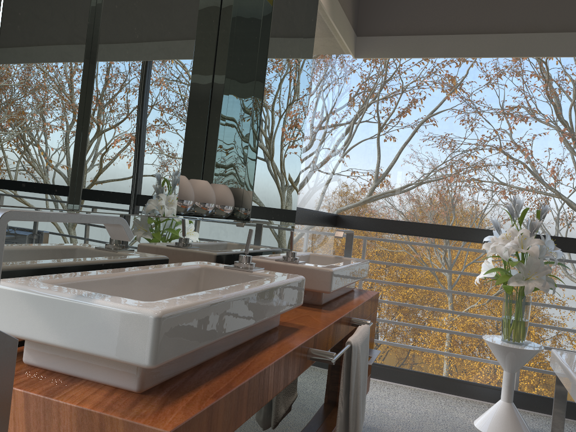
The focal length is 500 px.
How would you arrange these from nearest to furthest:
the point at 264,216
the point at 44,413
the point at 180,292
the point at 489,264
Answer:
the point at 44,413
the point at 180,292
the point at 264,216
the point at 489,264

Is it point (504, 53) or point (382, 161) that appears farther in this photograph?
point (382, 161)

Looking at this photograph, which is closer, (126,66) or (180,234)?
(126,66)

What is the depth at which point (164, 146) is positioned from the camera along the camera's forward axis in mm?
1383

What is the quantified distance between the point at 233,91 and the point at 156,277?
1.04m

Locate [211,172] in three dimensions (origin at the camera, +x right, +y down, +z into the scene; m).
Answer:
(-0.32, -0.16, 2.06)

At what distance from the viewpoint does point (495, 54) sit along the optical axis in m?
3.19

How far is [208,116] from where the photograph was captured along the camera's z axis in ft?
6.81

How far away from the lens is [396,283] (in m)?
7.42

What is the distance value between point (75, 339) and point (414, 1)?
3287 millimetres

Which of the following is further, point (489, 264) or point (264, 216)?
point (489, 264)

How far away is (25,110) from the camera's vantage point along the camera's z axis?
37.9 inches

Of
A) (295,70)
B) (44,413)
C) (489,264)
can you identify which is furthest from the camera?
(489,264)

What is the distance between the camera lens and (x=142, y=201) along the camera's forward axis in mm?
1311

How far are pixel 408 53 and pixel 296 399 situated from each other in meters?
2.64

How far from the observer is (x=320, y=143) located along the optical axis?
542 inches

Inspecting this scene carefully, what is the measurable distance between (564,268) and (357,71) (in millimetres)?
12241

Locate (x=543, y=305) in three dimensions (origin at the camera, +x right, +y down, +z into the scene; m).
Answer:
(2.95, 1.10, 5.77)

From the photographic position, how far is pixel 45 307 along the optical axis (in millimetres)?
809

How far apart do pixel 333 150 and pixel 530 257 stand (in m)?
11.5

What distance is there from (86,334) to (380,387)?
2.75 meters

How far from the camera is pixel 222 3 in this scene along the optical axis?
2081mm

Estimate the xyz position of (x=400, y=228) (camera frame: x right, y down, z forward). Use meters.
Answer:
(0.76, 0.12, 3.37)
